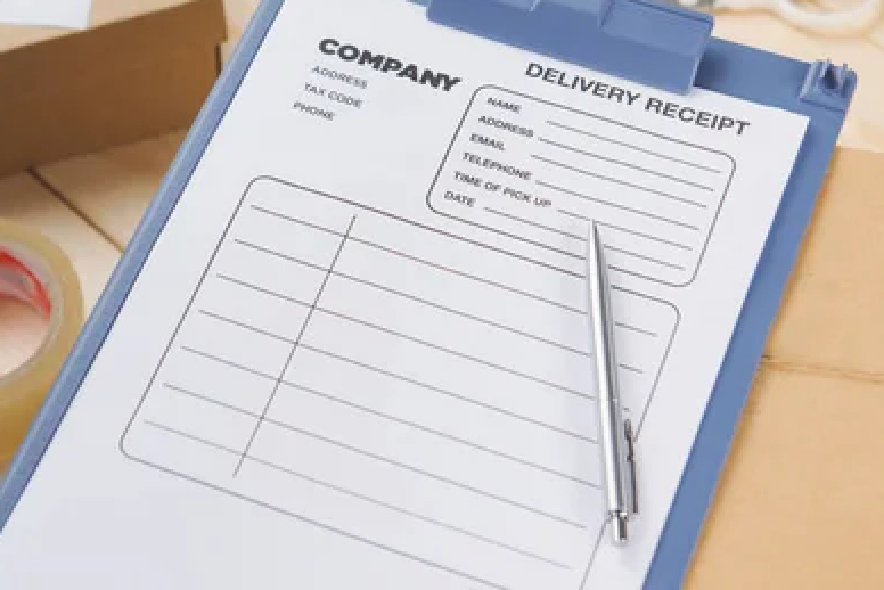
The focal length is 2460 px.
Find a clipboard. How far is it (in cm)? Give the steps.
Position in the image: (563, 37)
Edges: (133, 242), (850, 92)
Apparent span = sqrt((850 - 133)^2 + (242 - 92)^2) = 733 px
Physical span ≈ 26.1 cm
Depth = focal length * physical span / apparent span = 2460 * 26.1 / 733 = 87.6 cm
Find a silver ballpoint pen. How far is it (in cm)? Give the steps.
Position in the image: (609, 399)
Edges: (591, 222), (625, 543)
Apparent span = sqrt((625 - 591)^2 + (543 - 222)^2) = 323 px
Physical span ≈ 10.4 cm
Depth = focal length * physical span / apparent span = 2460 * 10.4 / 323 = 79.2 cm
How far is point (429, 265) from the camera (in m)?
0.834
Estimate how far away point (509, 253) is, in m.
0.837
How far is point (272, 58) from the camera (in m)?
0.880
